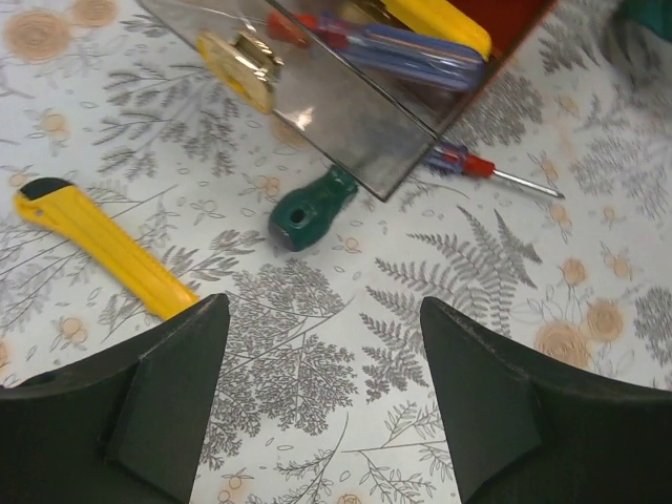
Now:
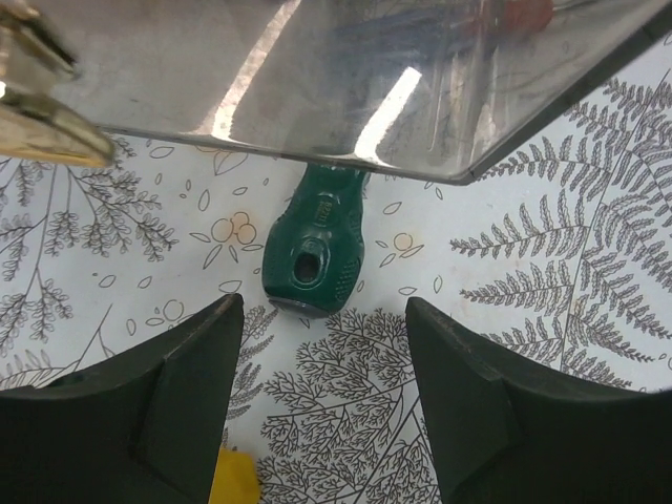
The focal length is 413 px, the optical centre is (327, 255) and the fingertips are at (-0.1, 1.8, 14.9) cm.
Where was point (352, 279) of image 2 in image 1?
[315, 238]
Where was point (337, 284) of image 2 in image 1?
[307, 235]
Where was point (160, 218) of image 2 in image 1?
[231, 156]
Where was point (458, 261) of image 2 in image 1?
[374, 270]
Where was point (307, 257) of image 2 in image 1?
[300, 212]
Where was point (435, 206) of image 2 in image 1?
[378, 236]
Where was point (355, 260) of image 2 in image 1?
[322, 230]
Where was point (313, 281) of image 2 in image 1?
[297, 224]
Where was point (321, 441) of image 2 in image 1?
[246, 320]
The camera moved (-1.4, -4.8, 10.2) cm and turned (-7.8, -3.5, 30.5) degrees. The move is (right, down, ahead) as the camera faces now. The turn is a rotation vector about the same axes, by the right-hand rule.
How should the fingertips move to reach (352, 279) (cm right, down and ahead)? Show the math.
Same point in image 1: (315, 238)
Lens distortion: small
Without the rotation = (315, 238) rotated by (7.8, 3.5, -30.5) degrees = (317, 186)
Disparity in y = 186 − 279 = -93 px
Pixels from centre = 186 − 255 = -69 px
Depth = (focal length × move down − pixels from centre × move ahead) ÷ disparity = (413 × (-4.8) − (-69) × 10.2) ÷ (-93) = (-1982.4 − (-703.8)) ÷ (-93) = -1278.6 ÷ (-93) = 13.7 cm
Right of the camera = (x − centre x) × depth ÷ focal length = (352 − 327) × 13.7 ÷ 413 = 0.8 cm
Down from the camera = (y − centre y) × depth ÷ focal length = (279 − 255) × 13.7 ÷ 413 = 0.8 cm
From the fingertips = (right, down, depth) − fingertips = (0.8, 0.8, 13.7) − (-0.1, 1.8, 14.9) = (0.9, -1.0, -1.2) cm
Is that point where the fingertips would close? maybe
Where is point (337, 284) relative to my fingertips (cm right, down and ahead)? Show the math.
Same point in image 1: (307, 235)
Lens distortion: small
Without the rotation = (307, 235) rotated by (7.8, 3.5, -30.5) degrees = (309, 187)
Disparity in y = 187 − 284 = -97 px
Pixels from centre = 187 − 255 = -68 px
Depth = (focal length × move down − pixels from centre × move ahead) ÷ disparity = (413 × (-4.8) − (-68) × 10.2) ÷ (-97) = (-1982.4 − (-693.6)) ÷ (-97) = -1288.8 ÷ (-97) = 13.3 cm
Right of the camera = (x − centre x) × depth ÷ focal length = (337 − 327) × 13.3 ÷ 413 = 0.3 cm
Down from the camera = (y − centre y) × depth ÷ focal length = (284 − 255) × 13.3 ÷ 413 = 0.9 cm
From the fingertips = (right, down, depth) − fingertips = (0.3, 0.9, 13.3) − (-0.1, 1.8, 14.9) = (0.4, -0.9, -1.6) cm
Is that point where the fingertips would close? no
